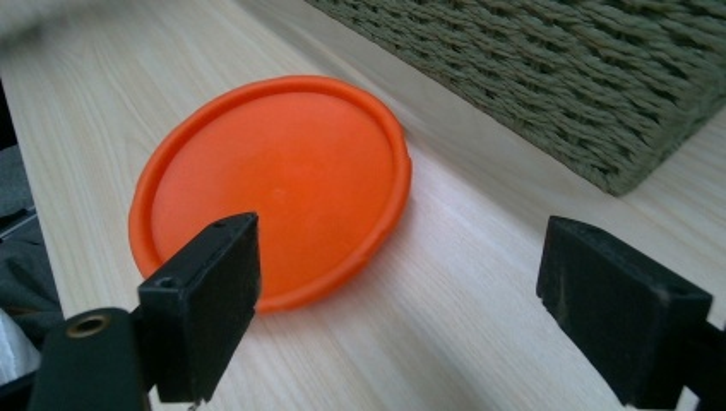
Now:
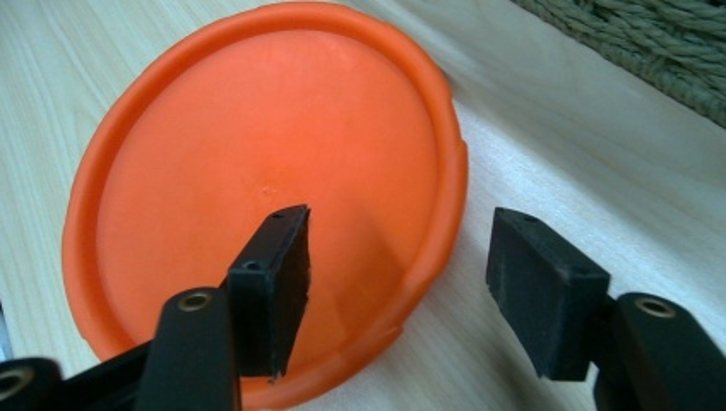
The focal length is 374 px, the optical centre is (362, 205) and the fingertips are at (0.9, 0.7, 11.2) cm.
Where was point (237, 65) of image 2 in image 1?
[260, 112]
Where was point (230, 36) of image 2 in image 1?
[258, 93]
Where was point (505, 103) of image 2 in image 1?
[438, 144]
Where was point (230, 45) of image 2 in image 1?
[257, 99]
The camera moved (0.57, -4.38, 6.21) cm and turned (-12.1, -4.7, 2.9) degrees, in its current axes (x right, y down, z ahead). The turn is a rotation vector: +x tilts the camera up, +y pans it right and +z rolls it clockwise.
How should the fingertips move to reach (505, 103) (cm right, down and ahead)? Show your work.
Same point in image 1: (438, 144)
Lens distortion: small
Without the rotation = (438, 144) rotated by (12.1, 4.7, -2.9) degrees = (471, 51)
Disparity in y = 51 - 103 = -52 px
Pixels from centre = 51 - 205 = -154 px
Depth = (focal length * move down - pixels from centre * move ahead) / disparity = (374 * (-4.38) - (-154) * 6.21) / (-52) = (-1638.12 - (-956.34)) / (-52) = -681.78 / (-52) = 13.1 cm
Right of the camera = (x - centre x) * depth / focal length = (505 - 362) * 13.1 / 374 = 5.0 cm
Down from the camera = (y - centre y) * depth / focal length = (103 - 205) * 13.1 / 374 = -3.6 cm
From the fingertips = (right, down, depth) - fingertips = (5.0, -3.6, 13.1) - (0.9, 0.7, 11.2) = (4.1, -4.3, 1.9) cm
If I closed now, would that point be between the fingertips? no
